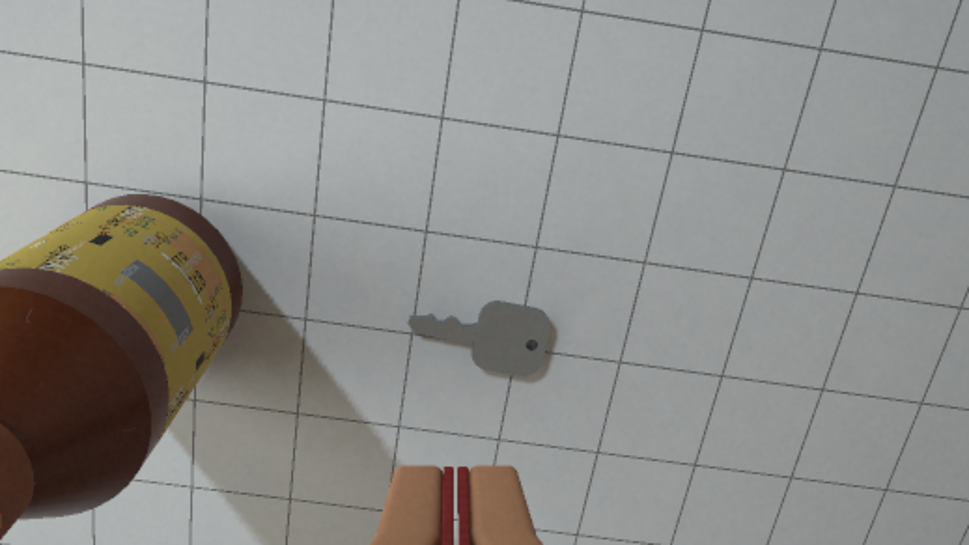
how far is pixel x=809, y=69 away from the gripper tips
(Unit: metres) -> My estimate: 0.171 m.
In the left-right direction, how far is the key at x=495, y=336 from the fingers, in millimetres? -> 14 mm to the right to line up with the key at x=495, y=336.
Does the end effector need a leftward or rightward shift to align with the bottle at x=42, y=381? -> My answer: left.
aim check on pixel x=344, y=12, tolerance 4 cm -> No.
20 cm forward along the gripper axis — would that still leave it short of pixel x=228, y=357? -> No.
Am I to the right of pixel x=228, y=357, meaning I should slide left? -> Yes.
